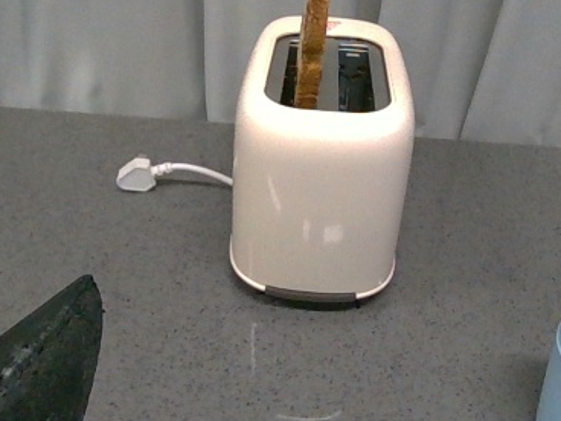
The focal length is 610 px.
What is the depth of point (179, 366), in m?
0.436
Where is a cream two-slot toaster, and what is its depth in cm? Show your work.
Pixel: (320, 174)
Edge pixels: (233, 155), (409, 164)
Size in pixels = sqrt((409 - 233)^2 + (164 - 155)^2) = 176 px
Physical size ≈ 12.5 cm
Distance from the camera = focal length * physical size / size in pixels = 610 * 12.5 / 176 = 43.3 cm
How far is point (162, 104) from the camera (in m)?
0.747
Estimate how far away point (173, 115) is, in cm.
75.6
